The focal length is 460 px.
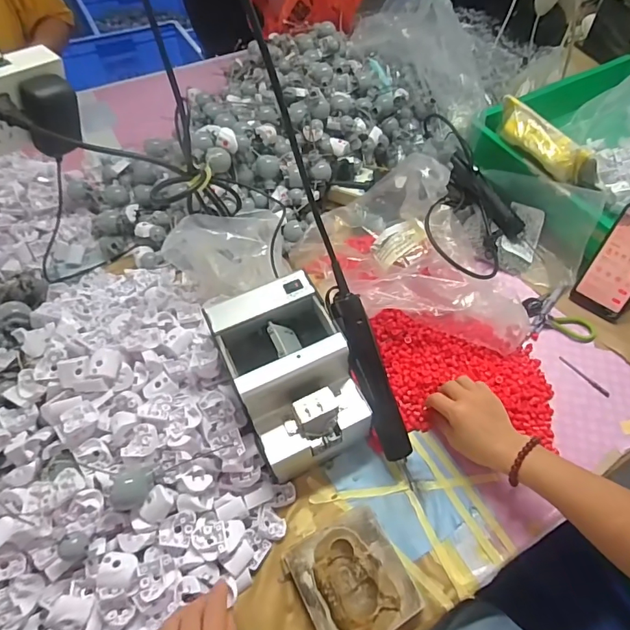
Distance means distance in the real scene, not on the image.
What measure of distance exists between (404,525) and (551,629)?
587 mm

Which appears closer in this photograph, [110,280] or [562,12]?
[110,280]

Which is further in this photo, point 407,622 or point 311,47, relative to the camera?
point 311,47

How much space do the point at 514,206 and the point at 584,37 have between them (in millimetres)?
863

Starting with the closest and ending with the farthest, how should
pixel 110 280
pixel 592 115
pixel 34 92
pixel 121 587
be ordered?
pixel 121 587
pixel 34 92
pixel 110 280
pixel 592 115

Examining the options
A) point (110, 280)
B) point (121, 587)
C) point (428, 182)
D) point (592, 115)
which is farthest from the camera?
point (592, 115)

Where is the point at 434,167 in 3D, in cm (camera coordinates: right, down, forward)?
(17.5, -21.4, 64.6)

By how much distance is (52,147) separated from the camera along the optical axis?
1.847 ft

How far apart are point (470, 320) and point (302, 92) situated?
0.522 metres

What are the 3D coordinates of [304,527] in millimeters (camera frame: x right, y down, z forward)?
(-8, 242, 539)

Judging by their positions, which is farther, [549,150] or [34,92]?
[549,150]

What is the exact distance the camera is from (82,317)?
2.000ft

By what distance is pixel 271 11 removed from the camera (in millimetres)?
1142

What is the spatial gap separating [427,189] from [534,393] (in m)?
0.319

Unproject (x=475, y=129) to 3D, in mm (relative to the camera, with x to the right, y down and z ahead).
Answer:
(287, -328, 780)

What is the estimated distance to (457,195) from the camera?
775mm

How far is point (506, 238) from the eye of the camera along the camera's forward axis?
0.751 metres

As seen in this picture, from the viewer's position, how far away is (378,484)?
21.91 inches

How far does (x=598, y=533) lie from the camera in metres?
0.427

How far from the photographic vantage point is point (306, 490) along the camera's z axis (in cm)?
55.7

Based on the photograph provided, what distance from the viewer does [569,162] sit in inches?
26.43

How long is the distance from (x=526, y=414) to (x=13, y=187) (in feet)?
2.807

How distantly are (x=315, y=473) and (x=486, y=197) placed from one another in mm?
505
